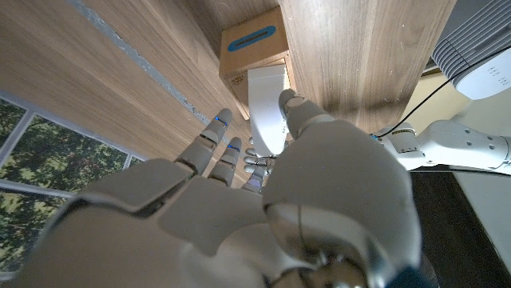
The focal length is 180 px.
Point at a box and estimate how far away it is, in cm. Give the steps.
Position in the image: (254, 40)
Edges: (223, 79), (288, 51)
Apparent span = sqrt((288 - 223)^2 + (79 - 51)^2) = 71 px
True span: about 8.3 cm
Distance = focal length * true span / apparent span = 180 * 8.3 / 71 = 21.0 cm
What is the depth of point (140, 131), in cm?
45.6
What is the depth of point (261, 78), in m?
0.20
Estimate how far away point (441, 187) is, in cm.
185.7
